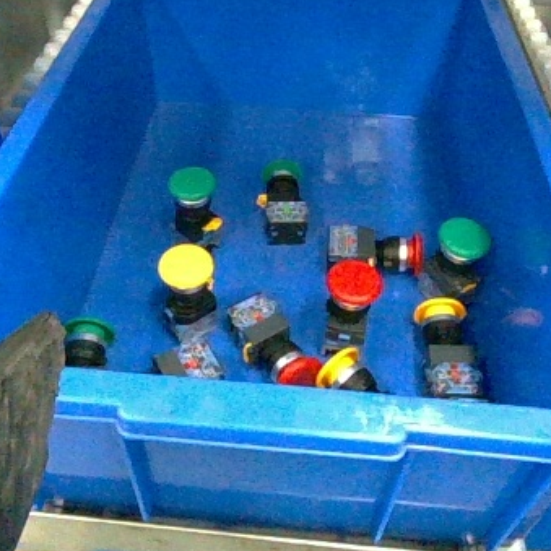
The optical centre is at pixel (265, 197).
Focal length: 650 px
**Question:** Determine where the yellow button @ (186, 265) lies with respect to the gripper's fingertips, reporting x, y, z in cm with camera axes x right, y down, z forward.
**Answer:** (-6.7, 2.8, 37.2)

